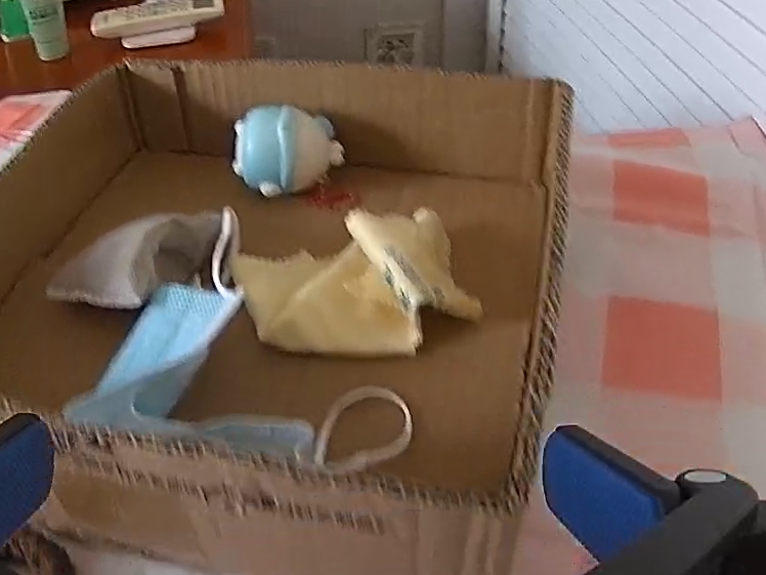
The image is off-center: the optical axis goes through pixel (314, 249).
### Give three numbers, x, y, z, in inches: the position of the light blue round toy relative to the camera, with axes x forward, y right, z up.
[14.8, -0.4, 1.9]

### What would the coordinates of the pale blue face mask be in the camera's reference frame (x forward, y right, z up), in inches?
[11.0, -2.0, -1.6]

